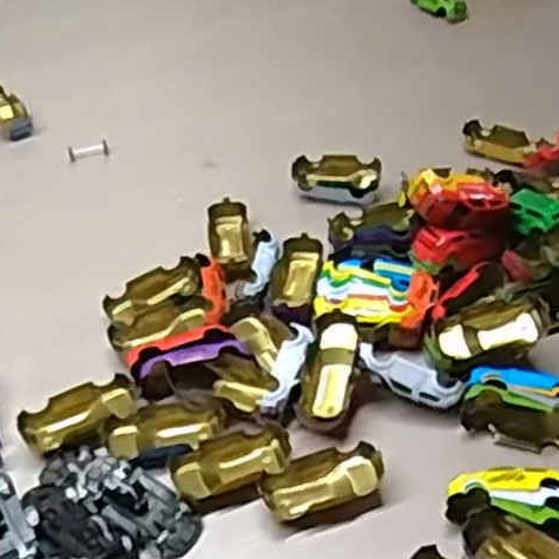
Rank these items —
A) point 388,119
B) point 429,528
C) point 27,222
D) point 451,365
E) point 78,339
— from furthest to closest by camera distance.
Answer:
point 388,119, point 27,222, point 78,339, point 451,365, point 429,528

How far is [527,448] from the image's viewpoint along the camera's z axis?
0.469m

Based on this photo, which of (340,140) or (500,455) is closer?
(500,455)

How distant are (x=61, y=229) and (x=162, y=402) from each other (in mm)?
204

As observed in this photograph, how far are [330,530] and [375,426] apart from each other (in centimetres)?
6.8

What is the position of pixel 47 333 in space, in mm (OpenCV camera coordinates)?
(-145, 34, 545)

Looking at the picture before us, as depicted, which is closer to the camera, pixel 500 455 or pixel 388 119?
pixel 500 455

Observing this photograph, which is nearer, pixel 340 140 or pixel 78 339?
pixel 78 339

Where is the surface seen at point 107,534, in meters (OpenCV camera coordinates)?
(-0.083, 0.123, 0.419)

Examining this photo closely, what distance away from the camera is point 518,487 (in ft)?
1.387

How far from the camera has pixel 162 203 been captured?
646 mm

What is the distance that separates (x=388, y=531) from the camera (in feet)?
1.430

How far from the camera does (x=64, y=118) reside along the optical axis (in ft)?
2.300

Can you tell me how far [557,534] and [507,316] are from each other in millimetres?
140

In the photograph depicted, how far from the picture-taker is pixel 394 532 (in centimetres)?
43.5

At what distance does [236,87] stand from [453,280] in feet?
1.001

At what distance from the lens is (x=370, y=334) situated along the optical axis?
1.672 feet

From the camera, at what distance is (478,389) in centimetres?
47.1

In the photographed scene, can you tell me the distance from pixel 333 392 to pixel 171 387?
92 mm

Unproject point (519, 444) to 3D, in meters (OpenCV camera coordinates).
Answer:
(0.133, 0.091, 0.471)

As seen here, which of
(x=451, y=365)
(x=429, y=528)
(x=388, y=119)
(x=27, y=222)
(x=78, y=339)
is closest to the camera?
(x=429, y=528)

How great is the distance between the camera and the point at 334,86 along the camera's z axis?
30.43 inches

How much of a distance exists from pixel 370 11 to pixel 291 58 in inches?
4.74
